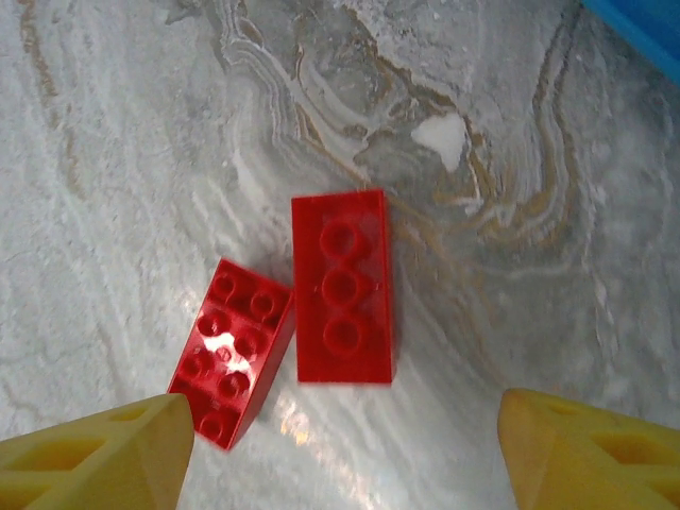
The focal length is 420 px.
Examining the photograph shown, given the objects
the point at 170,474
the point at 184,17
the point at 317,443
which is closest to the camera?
the point at 170,474

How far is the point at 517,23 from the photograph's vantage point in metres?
0.15

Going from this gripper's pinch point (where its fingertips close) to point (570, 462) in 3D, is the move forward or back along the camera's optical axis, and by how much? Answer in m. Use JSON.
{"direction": "back", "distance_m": 0.027}

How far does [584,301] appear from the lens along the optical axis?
141mm

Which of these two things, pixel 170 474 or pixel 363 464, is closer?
pixel 170 474

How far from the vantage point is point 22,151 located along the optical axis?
201 mm

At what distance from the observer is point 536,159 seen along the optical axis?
14.7cm

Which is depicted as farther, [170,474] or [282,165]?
[282,165]

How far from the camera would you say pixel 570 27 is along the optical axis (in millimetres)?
146

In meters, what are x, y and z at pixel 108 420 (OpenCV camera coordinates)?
(-0.044, 0.031, 0.077)

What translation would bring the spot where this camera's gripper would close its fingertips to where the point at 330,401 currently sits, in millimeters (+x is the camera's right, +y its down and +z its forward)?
(-5, 21, 66)

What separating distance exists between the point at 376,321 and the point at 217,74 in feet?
0.41

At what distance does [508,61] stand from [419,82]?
1.29 inches

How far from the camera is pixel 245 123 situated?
0.17 metres

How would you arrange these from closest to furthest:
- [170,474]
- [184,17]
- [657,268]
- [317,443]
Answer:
[170,474] → [657,268] → [317,443] → [184,17]

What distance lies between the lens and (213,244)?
17.5 centimetres

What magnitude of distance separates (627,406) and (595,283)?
0.137 ft

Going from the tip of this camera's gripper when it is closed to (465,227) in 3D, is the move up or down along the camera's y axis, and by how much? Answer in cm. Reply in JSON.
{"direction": "up", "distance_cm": 4.5}

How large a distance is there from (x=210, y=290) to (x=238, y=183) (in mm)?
48

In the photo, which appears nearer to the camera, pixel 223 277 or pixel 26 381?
pixel 223 277

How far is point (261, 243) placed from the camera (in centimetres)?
16.9

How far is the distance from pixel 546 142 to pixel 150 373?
0.600 ft

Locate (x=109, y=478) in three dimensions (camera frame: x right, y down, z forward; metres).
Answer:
(-0.036, 0.034, 0.063)

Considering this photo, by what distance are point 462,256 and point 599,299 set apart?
4.7 cm

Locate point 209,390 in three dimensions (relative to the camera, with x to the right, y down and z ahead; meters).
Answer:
(-0.048, 0.049, 0.149)

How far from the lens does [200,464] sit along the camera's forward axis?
0.560ft

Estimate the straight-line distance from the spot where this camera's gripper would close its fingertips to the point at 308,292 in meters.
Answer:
0.06
